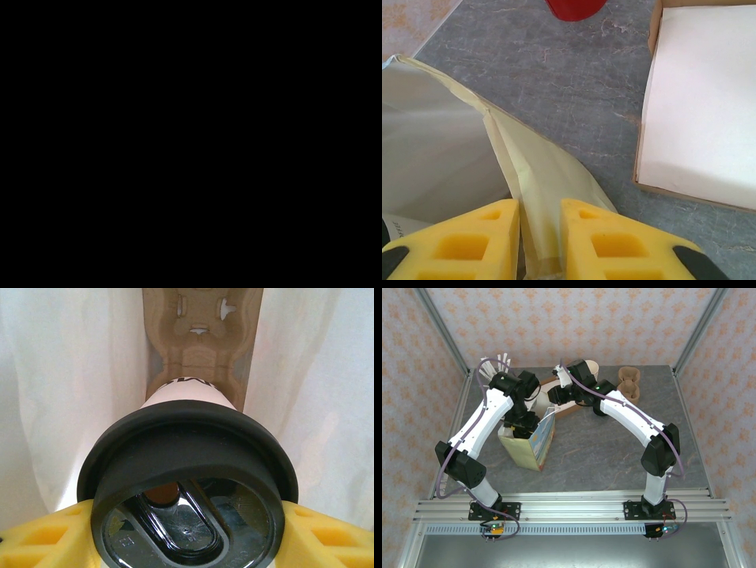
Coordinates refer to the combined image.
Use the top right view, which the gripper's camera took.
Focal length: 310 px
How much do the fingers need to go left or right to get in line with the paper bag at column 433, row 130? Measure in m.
left: 0.082 meters

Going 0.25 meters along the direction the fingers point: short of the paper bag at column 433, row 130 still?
no

